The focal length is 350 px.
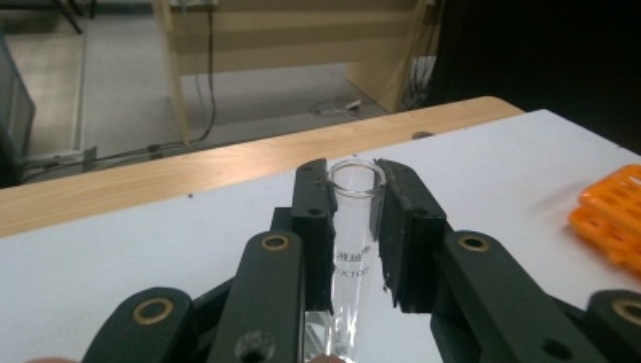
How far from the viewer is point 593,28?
1021mm

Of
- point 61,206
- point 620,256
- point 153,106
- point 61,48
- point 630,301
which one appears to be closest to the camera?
point 630,301

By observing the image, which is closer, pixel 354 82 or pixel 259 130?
pixel 259 130

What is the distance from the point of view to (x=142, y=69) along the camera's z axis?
2238 millimetres

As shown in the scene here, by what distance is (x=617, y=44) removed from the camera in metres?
0.973

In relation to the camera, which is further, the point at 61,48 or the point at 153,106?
the point at 61,48

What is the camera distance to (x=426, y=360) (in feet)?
0.795

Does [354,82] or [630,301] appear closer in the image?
[630,301]

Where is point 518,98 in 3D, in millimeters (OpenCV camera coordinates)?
(721, -302, 1278)

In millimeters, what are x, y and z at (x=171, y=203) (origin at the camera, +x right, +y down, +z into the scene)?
(-147, 21, 339)

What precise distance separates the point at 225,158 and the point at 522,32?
1.238m

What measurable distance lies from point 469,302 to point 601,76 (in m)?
1.293

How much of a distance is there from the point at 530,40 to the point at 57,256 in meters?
1.418

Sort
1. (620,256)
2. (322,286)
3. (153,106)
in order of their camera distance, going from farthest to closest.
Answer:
1. (153,106)
2. (620,256)
3. (322,286)

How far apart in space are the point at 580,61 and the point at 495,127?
80.4 cm

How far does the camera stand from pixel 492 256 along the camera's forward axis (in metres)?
0.069

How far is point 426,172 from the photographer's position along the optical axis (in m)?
0.423

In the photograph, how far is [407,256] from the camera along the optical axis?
0.082 m

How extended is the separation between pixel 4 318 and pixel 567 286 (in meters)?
0.441

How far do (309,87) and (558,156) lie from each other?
1.830 m

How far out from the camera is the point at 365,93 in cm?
215.3

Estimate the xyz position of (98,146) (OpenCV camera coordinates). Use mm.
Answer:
(-991, -154, 1538)

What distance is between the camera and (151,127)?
1706mm
